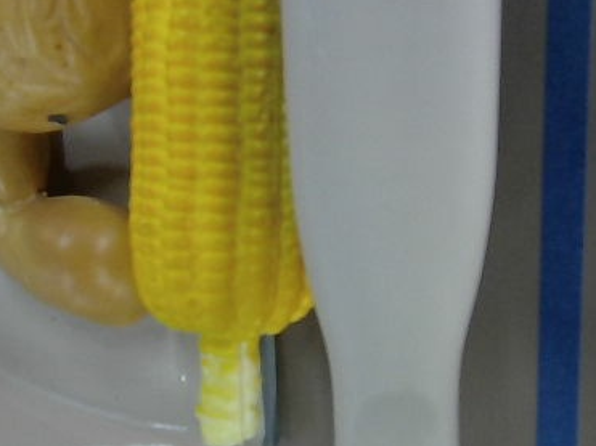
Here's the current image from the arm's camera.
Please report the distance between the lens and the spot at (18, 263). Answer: ~0.21 m.
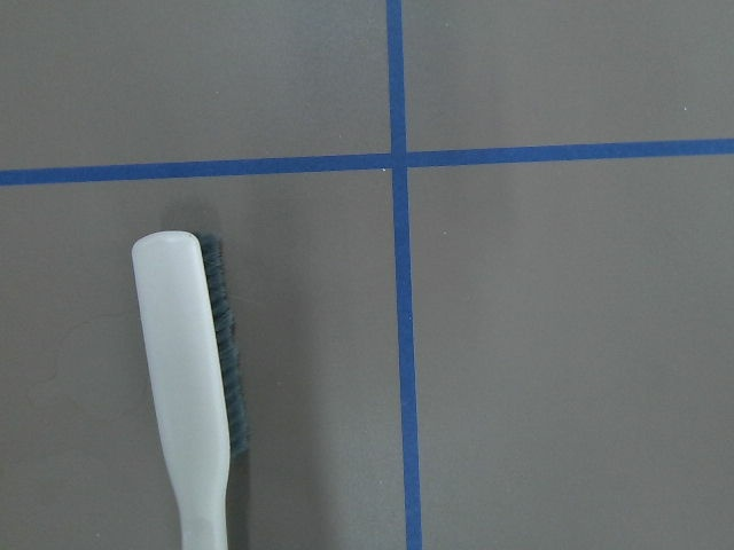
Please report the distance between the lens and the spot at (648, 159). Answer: ~0.34 m.
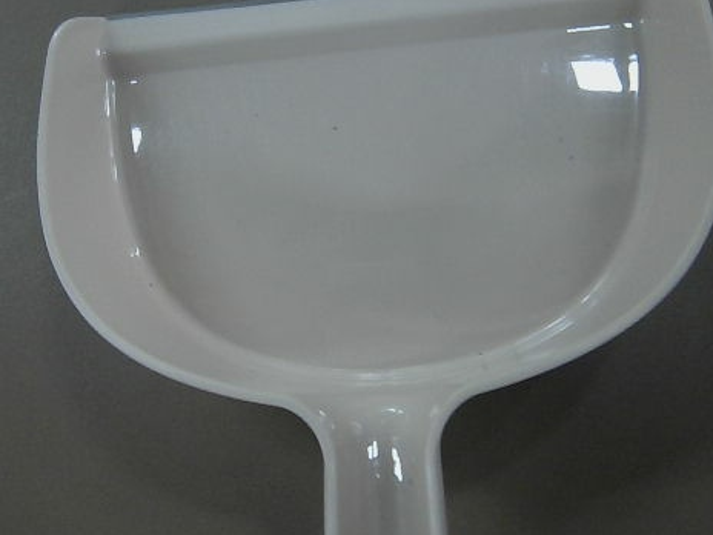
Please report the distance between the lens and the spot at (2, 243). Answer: ~0.28 m.
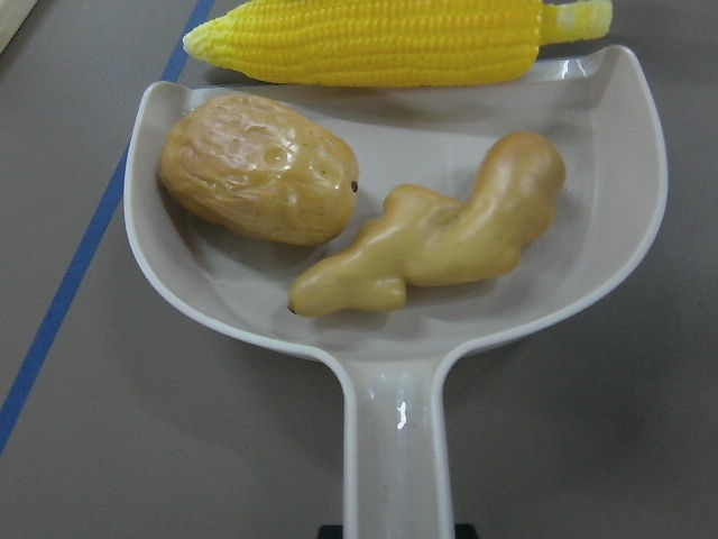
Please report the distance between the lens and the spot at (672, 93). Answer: ~0.27 m.
